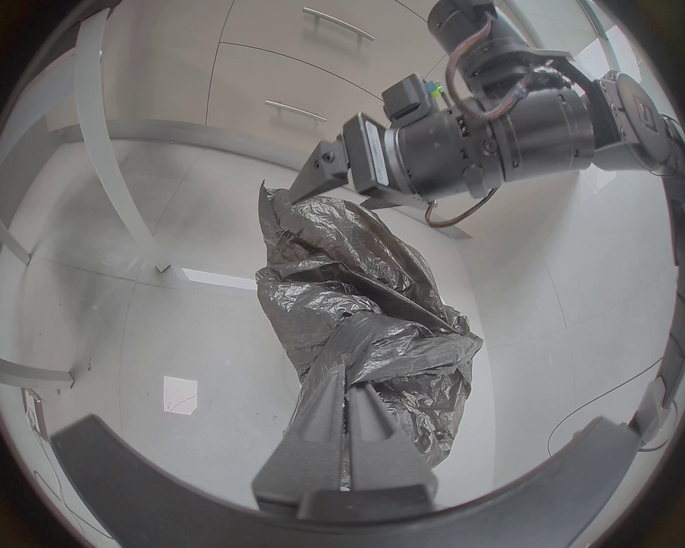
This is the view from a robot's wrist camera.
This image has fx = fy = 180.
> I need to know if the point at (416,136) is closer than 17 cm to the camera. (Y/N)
Y
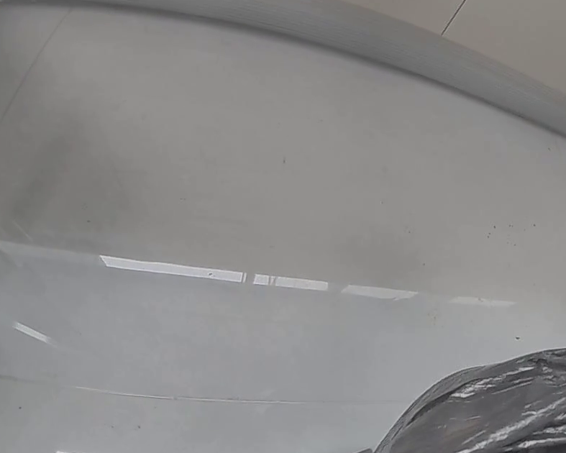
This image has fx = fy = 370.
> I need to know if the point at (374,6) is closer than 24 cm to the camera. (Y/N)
N
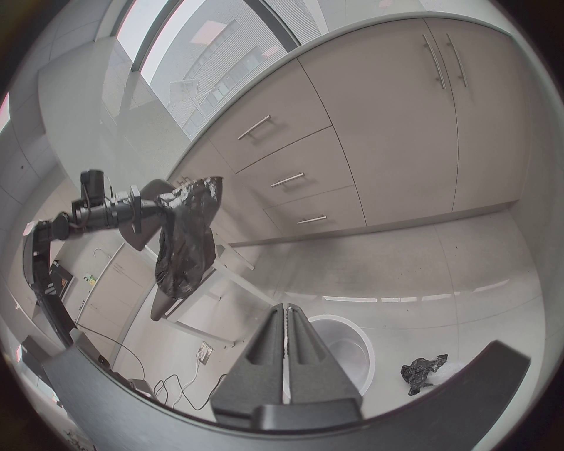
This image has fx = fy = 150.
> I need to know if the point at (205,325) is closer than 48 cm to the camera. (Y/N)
N
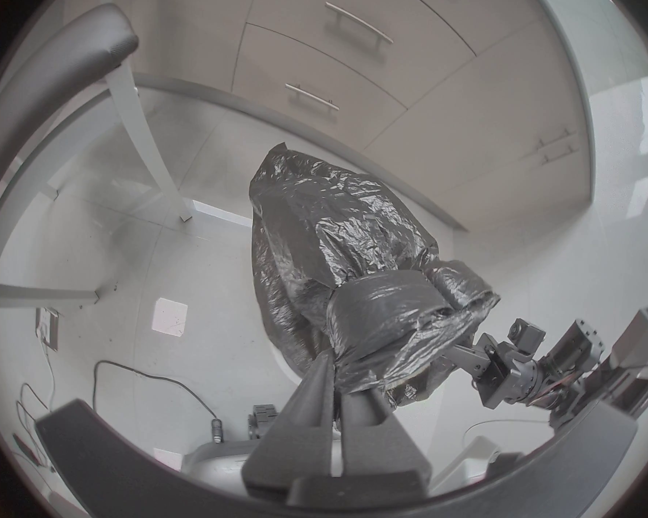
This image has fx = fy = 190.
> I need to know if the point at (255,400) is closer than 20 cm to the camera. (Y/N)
N
